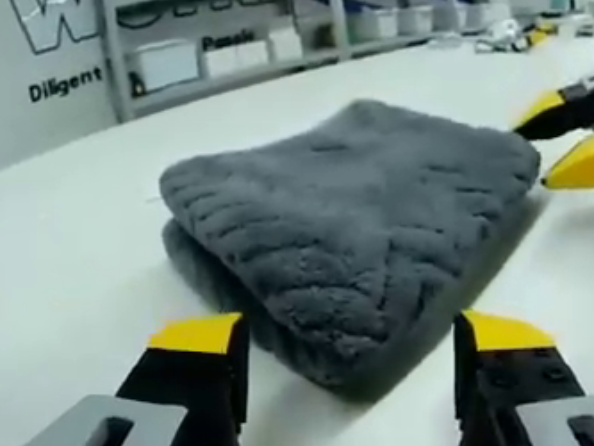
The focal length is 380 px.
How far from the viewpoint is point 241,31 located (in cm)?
276.6

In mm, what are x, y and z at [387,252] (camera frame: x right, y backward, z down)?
(37, -153, 13)

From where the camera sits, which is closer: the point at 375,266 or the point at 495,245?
the point at 375,266

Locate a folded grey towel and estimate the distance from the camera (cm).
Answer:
(346, 223), 16.6 cm

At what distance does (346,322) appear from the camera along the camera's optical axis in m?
0.14

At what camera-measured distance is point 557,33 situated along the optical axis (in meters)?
1.17

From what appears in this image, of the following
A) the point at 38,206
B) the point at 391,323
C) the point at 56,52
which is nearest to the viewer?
the point at 391,323

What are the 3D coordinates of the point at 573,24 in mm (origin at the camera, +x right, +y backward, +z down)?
(1169, -1116, -799)

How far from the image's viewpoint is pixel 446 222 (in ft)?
0.56

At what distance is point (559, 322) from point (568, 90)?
19.2 cm

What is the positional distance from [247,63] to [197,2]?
66.4 cm

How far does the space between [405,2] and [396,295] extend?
14.594 ft

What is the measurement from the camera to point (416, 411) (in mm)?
128

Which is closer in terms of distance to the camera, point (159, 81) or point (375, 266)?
point (375, 266)

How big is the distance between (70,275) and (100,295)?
0.05 metres

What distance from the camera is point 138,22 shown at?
7.462 feet

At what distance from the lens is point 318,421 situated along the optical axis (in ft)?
0.44

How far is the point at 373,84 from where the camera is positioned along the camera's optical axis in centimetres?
73.1
